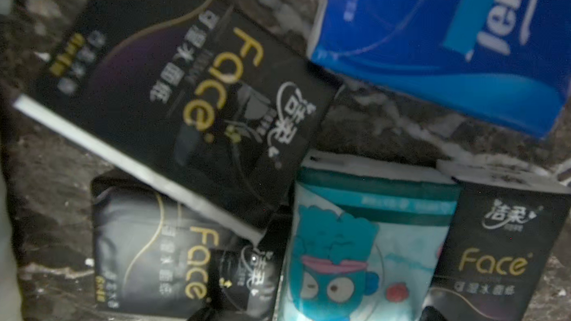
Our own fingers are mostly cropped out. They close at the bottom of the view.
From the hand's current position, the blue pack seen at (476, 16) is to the right.
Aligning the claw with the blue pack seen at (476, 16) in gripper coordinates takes 4.0 centimetres right and 8.7 centimetres up.
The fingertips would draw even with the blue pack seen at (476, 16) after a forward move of 1.4 centimetres.
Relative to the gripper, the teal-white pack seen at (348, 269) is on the right.
